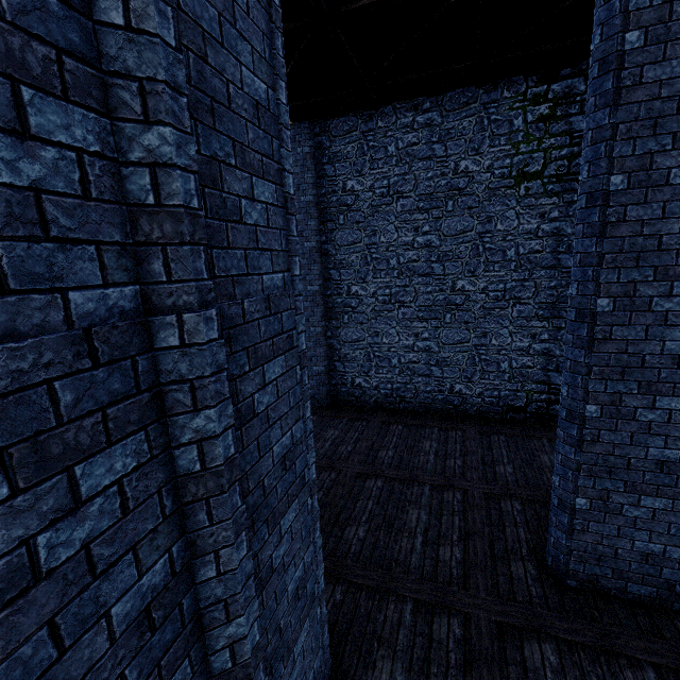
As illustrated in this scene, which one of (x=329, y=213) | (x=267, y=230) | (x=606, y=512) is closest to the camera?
(x=267, y=230)

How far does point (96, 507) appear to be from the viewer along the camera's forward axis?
5.01 feet

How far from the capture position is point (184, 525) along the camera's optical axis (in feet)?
6.64

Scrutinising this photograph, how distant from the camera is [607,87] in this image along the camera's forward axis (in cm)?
406

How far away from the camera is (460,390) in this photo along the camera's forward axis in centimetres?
1151

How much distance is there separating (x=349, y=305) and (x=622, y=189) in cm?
861

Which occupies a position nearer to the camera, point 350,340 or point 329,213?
point 329,213

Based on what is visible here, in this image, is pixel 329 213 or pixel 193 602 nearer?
pixel 193 602

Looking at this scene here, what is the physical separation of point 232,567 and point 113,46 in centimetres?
289

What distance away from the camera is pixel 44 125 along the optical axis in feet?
4.32

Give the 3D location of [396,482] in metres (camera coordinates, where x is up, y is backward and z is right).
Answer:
(-3.47, -8.25, 1.38)

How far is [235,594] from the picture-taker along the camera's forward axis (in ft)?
7.34

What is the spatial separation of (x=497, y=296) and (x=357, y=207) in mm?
5338

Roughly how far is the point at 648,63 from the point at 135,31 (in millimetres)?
5273

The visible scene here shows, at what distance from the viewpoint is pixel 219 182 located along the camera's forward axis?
2.27 meters

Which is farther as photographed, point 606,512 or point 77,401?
point 606,512

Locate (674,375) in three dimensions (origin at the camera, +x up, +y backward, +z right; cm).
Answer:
(-46, -440, 432)

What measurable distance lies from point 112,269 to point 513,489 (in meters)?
8.78

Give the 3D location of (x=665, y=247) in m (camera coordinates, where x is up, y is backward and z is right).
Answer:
(1.13, -4.14, 3.97)

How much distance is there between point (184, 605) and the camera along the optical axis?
204 centimetres

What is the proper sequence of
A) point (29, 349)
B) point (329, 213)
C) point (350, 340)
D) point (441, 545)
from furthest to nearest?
point (350, 340)
point (329, 213)
point (441, 545)
point (29, 349)

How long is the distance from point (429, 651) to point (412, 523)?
2.37 m

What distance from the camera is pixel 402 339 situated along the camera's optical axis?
11.8 meters
